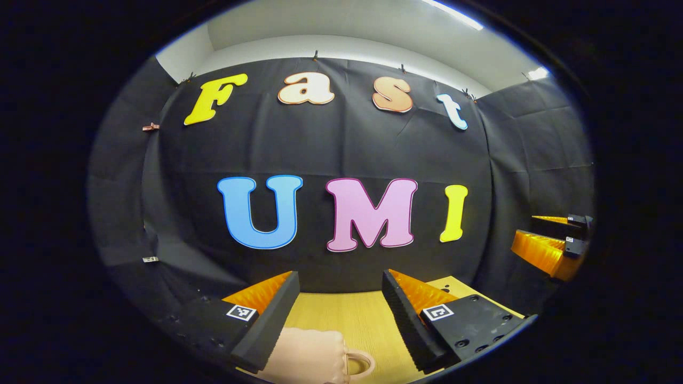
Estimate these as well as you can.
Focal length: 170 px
So how far away from us is the wooden desk near (362, 320) in this picture? Give it in inches. Answer in JSON.
Answer:
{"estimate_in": 19.1}
I want to know how far the surface at (328, 291) is from the camera. Give it in inches. Answer in JSON.
Answer:
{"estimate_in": 25.2}
Camera distance of the surface at (340, 159)? Give it in inches. Answer in JSON.
Answer:
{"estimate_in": 23.2}
Which sits in front relative to the camera, the surface at (278, 197) or the surface at (448, 298)? Answer in JSON.
Answer:
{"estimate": "surface at (448, 298)"}
How much is the distance from the wooden desk near (362, 320) to the surface at (418, 272)? Give it in inches. Answer in JSON.
Answer:
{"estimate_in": 13.5}
If I drew a straight line from the surface at (448, 298) to the surface at (267, 156), how long would it be? Give it in inches. Answer in JSON.
Answer:
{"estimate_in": 24.5}
